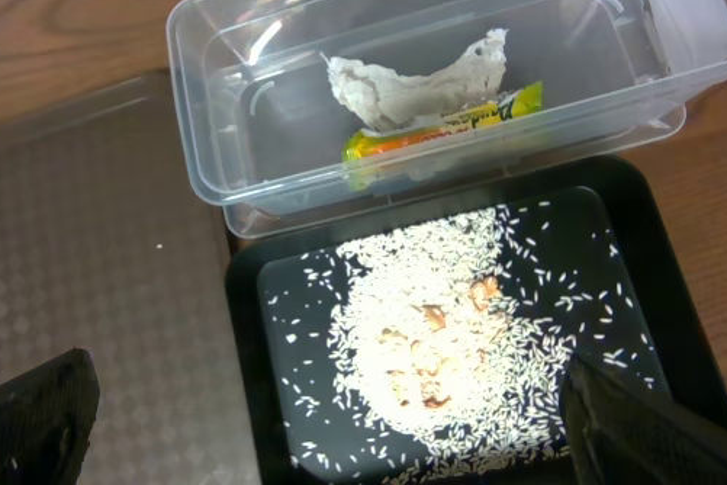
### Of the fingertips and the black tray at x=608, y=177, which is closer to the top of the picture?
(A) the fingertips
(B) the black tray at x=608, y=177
B

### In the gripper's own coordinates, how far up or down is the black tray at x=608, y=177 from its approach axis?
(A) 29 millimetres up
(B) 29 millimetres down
B

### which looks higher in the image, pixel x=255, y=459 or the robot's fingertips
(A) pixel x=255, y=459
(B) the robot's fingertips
B

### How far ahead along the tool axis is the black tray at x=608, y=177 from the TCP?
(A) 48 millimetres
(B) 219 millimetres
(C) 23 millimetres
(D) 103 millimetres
B

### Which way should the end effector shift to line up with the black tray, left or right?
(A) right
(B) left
A

